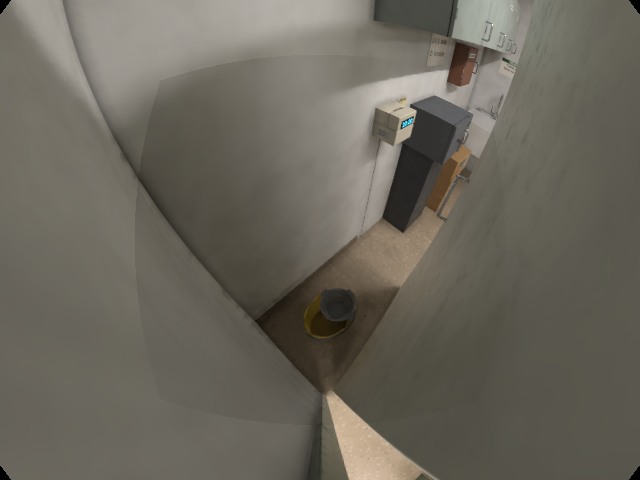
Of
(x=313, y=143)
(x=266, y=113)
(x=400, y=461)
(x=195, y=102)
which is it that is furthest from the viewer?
(x=400, y=461)

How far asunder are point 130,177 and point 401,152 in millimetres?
1615

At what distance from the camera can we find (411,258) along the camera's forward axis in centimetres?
193.0

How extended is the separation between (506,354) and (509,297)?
0.056 m

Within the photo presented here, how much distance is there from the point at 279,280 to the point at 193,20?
136.9 centimetres

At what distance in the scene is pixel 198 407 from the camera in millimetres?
104

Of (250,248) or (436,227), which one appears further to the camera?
(436,227)

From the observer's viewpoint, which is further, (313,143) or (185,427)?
(313,143)

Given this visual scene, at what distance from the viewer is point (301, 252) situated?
143.4 cm

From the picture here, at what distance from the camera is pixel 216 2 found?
0.309 meters

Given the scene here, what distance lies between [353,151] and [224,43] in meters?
0.843

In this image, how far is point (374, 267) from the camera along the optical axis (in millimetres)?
1890

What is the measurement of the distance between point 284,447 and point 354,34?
1.070m

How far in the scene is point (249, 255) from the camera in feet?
3.499

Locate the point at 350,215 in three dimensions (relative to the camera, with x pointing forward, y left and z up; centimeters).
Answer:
(162.2, -21.2, 17.0)

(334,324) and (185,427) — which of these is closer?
(185,427)

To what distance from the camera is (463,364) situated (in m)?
0.153

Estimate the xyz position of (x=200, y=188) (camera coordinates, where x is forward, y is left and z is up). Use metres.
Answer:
(0.658, 0.372, 0.160)

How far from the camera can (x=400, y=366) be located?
339 mm

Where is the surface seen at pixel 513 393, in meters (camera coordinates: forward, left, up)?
(0.075, -0.102, -0.081)

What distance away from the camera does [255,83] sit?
1.823ft

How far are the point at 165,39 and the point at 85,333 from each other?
1.943ft

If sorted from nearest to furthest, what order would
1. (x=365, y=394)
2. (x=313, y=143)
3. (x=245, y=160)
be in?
1. (x=365, y=394)
2. (x=245, y=160)
3. (x=313, y=143)
